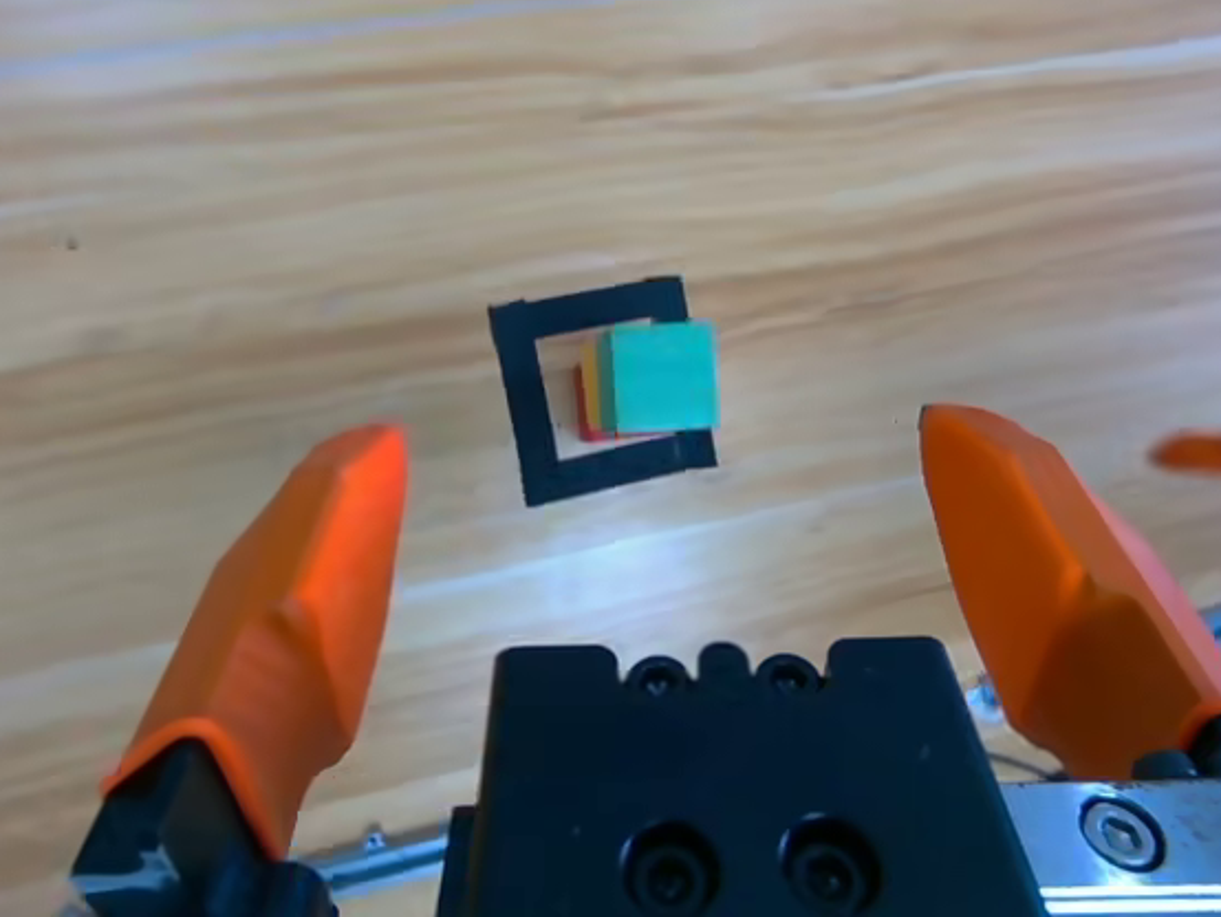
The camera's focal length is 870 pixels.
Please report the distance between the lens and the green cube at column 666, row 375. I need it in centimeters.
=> 35.7 centimeters.
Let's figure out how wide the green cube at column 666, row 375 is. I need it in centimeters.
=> 4.7 centimeters.
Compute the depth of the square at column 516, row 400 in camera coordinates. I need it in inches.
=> 17.3 inches.
